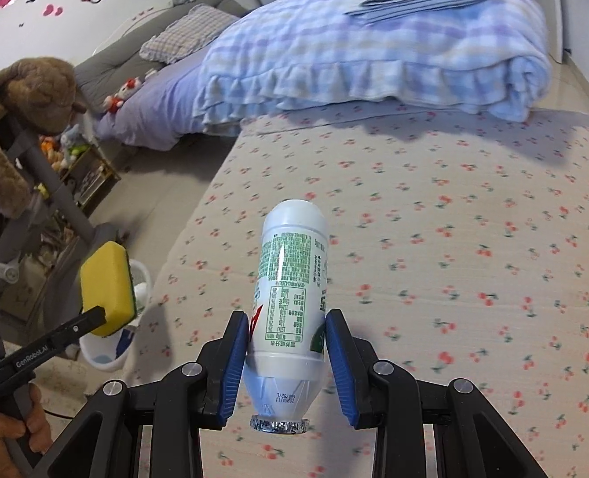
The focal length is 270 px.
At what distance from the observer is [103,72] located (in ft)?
3.68

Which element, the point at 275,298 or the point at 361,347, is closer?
the point at 361,347

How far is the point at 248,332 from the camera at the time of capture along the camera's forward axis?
10.9 cm

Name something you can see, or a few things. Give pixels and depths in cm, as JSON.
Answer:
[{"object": "bin", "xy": [108, 351], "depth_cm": 35.9}, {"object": "folded blue checked quilt", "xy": [374, 50], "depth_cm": 27.7}]

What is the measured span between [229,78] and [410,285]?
0.47 meters

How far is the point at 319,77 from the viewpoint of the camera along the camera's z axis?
340 millimetres

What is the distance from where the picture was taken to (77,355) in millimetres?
738

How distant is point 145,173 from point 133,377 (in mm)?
1374

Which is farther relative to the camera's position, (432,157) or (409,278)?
(432,157)

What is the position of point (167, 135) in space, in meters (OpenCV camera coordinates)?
(-0.510, -0.423, 0.960)

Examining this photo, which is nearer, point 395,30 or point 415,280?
point 415,280

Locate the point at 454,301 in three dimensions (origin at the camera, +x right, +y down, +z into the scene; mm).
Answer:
(131, 50, 191)

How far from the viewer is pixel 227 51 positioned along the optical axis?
1.418ft

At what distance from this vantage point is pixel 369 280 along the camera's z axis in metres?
0.23

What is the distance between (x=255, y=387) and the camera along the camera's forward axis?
94 mm

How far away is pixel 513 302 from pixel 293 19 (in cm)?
50.1

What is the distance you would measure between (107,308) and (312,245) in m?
0.21

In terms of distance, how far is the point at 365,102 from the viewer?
35.9 cm
